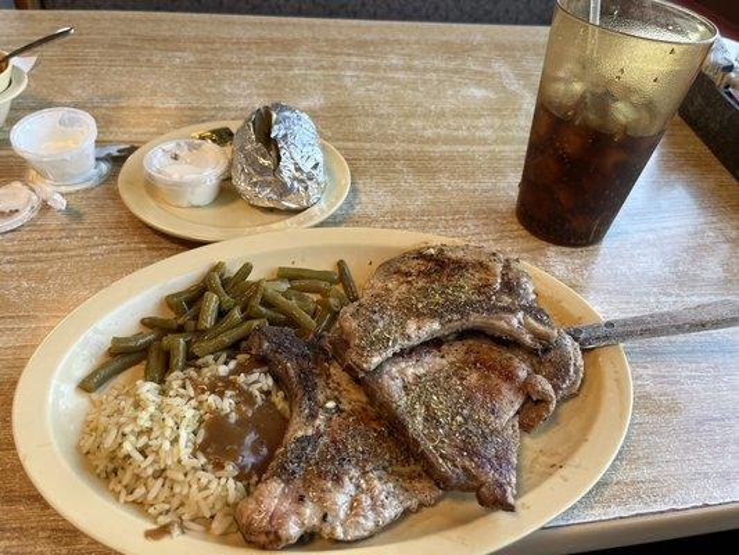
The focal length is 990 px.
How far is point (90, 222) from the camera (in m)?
0.67
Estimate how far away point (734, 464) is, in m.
0.56
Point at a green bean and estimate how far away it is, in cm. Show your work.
Pixel: (225, 339)
Edges: (194, 353), (264, 321)
Apparent size = √((264 - 194)² + (353 - 321)²) = 77 px
Real size ≈ 4.5 cm
Depth = focal length × real size / apparent size = 990 × 4.5 / 77 = 57.9 cm
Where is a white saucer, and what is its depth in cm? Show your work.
Pixel: (226, 201)
Edges: (121, 196), (343, 201)
Apparent size = √((343 - 121)² + (201 - 196)²) = 222 px
Real size ≈ 15.1 cm
Depth = focal length × real size / apparent size = 990 × 15.1 / 222 = 67.3 cm
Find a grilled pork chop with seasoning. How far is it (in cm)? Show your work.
Pixel: (438, 304)
Edges: (336, 323), (533, 287)
Apparent size = √((533 - 336)² + (323 - 287)²) = 200 px
Real size ≈ 11.6 cm
Depth = focal length × real size / apparent size = 990 × 11.6 / 200 = 57.4 cm
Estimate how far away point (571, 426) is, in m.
0.56
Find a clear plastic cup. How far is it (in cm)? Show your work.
Pixel: (57, 143)
Edges: (13, 128), (93, 157)
Apparent size = √((93 - 13)² + (157 - 128)²) = 85 px
Real size ≈ 5.9 cm
Depth = focal length × real size / apparent size = 990 × 5.9 / 85 = 68.7 cm
